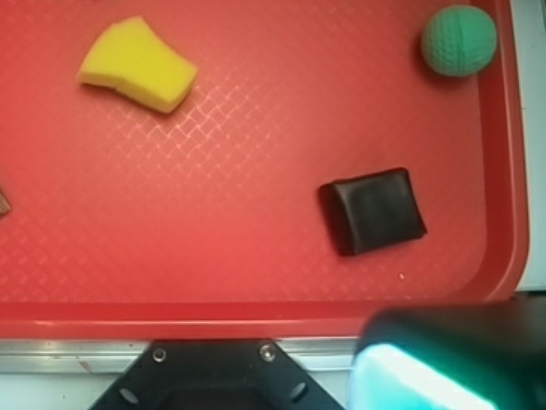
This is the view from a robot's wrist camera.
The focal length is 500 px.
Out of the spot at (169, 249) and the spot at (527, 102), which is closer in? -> the spot at (169, 249)
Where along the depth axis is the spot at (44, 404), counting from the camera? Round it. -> about 27 centimeters
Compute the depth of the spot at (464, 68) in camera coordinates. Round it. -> about 30 centimeters
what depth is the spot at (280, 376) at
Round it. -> about 28 centimeters
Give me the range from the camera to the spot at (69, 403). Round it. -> about 27 centimeters
